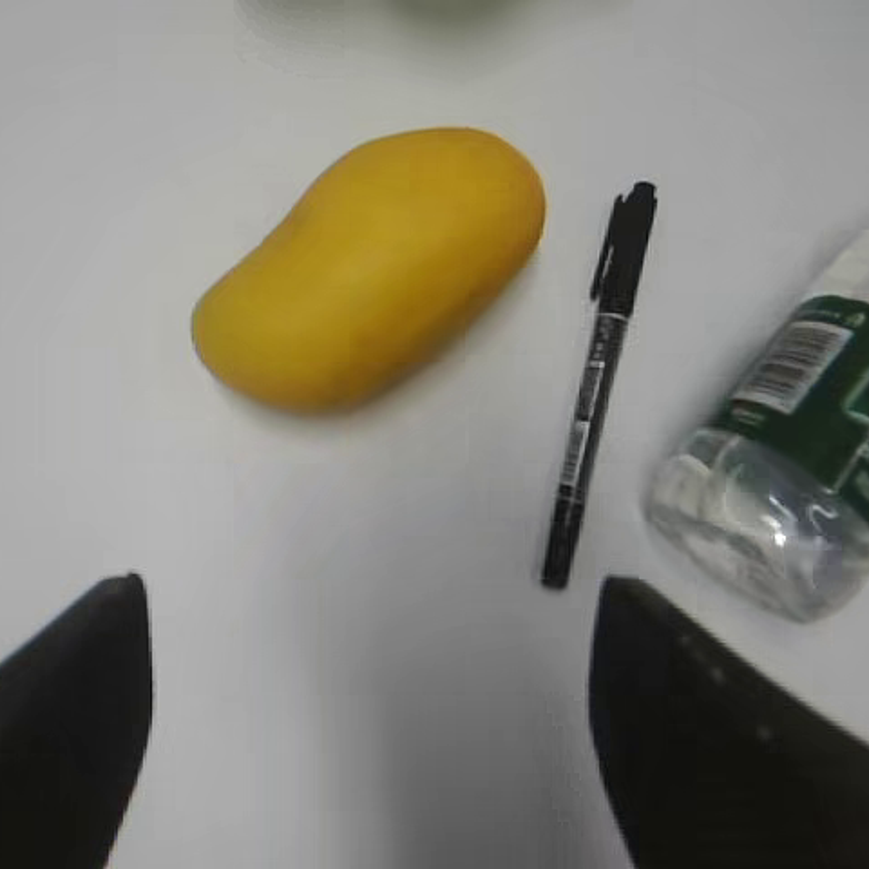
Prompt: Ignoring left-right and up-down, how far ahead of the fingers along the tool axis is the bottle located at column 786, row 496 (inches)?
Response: Estimated 4.5 inches.

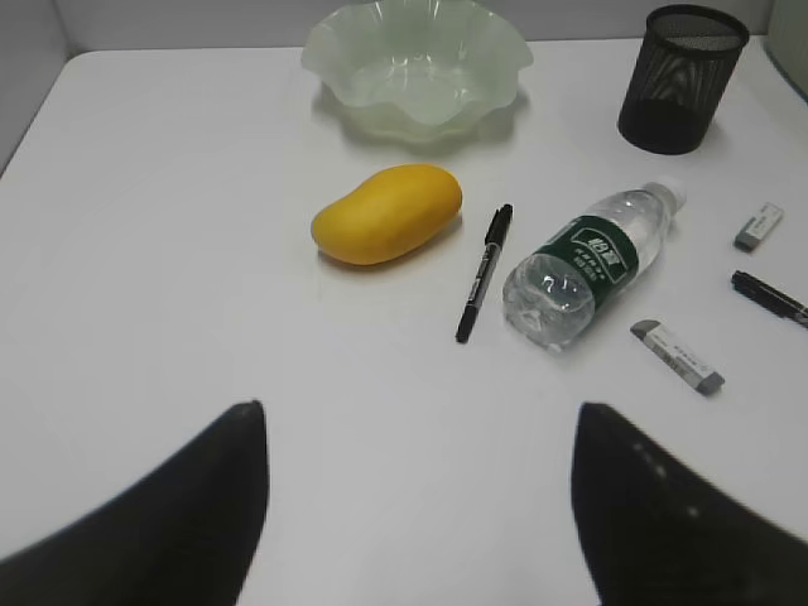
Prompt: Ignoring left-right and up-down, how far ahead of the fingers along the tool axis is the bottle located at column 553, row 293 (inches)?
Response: Estimated 10.5 inches.

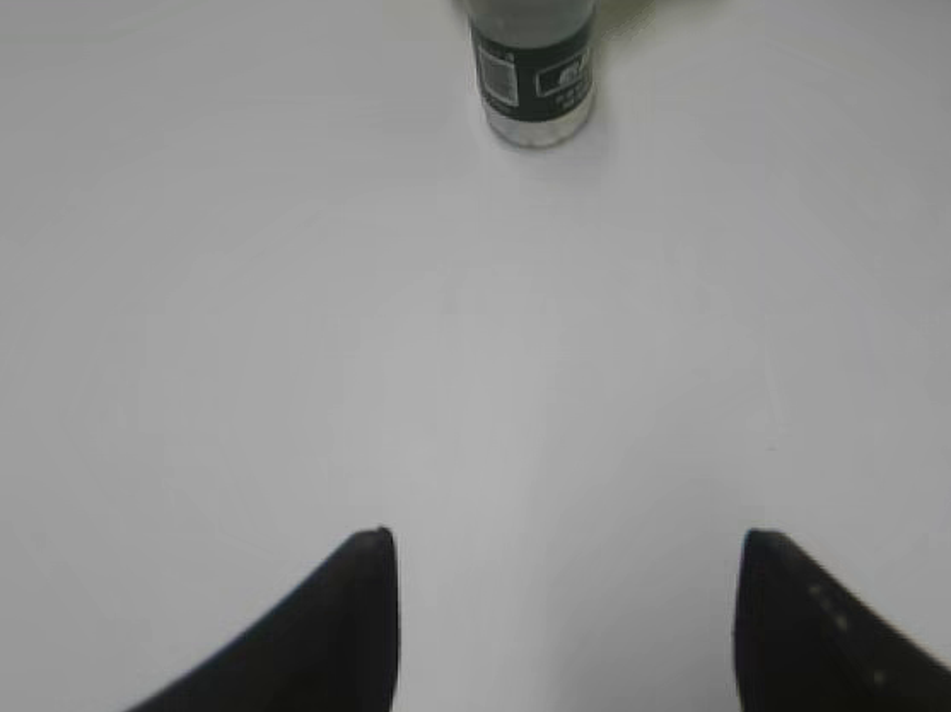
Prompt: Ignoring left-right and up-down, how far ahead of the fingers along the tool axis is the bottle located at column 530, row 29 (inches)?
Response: Estimated 11.6 inches.

